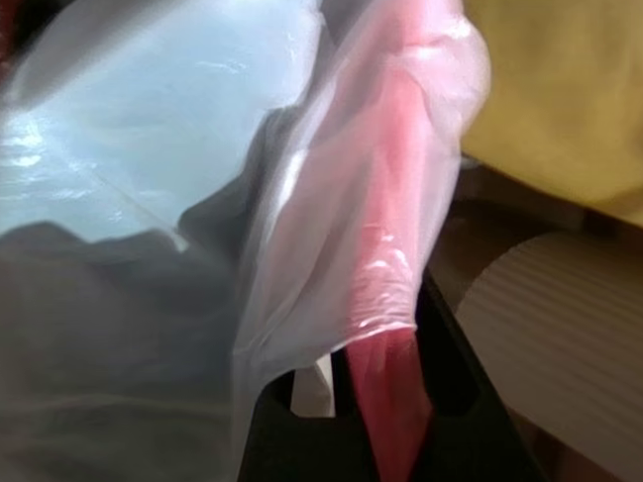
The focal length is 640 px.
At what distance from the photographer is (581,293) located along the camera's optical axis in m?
0.471

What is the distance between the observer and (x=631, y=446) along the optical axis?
41.7cm

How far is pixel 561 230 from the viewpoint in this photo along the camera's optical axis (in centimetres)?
54.5

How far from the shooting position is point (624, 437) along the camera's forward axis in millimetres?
420

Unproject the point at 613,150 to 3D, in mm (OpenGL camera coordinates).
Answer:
(183, 57, -409)

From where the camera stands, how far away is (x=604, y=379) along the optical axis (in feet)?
1.421

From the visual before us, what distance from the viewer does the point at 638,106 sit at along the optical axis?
37.7 centimetres

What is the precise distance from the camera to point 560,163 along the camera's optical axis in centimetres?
43.8

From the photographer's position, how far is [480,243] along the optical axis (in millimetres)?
542

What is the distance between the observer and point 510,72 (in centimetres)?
41.3

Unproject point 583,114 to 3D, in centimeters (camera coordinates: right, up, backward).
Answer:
(16.0, 7.8, -40.1)
